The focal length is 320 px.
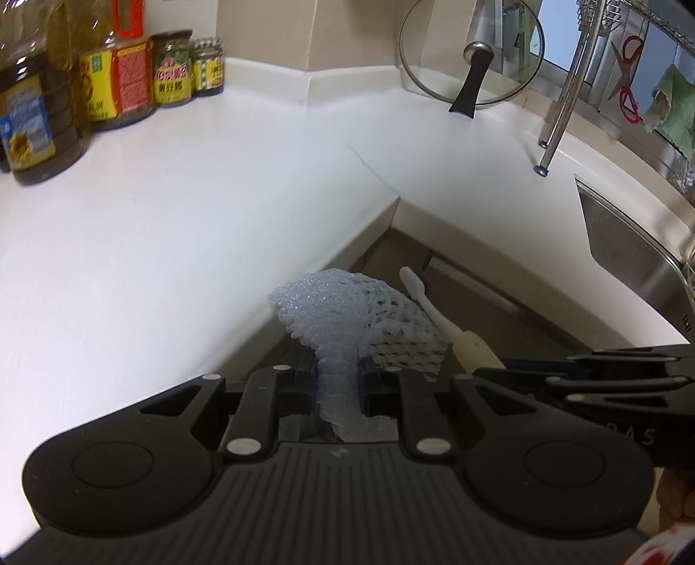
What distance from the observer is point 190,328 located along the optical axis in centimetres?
17.0

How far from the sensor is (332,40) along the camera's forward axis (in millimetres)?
399

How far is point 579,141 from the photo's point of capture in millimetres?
570

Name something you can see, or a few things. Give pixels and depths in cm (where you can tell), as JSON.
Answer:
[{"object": "toothbrush", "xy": [429, 313]}, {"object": "sink", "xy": [629, 252]}, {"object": "white counter", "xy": [173, 208], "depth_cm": 24.0}, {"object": "glass pot lid", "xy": [465, 52]}, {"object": "white foam fruit net", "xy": [347, 317]}]

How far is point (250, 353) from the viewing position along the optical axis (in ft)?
0.584

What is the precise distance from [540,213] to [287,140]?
325 millimetres

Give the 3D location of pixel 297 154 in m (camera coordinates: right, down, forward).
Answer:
(-0.045, -0.130, 0.330)

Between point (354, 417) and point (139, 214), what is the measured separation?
0.751ft

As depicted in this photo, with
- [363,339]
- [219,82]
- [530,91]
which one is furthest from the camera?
[530,91]

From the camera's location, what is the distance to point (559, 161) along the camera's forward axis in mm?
560

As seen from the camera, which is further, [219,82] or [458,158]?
[219,82]

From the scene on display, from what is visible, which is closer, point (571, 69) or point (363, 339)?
point (363, 339)

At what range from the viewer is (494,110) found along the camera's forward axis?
2.151ft

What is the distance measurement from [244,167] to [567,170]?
647 millimetres

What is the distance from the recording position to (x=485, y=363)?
0.497 ft

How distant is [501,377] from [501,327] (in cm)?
21.9

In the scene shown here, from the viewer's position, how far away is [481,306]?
1.103ft

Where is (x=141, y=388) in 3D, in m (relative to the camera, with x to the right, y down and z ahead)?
(-0.103, 0.059, 0.139)
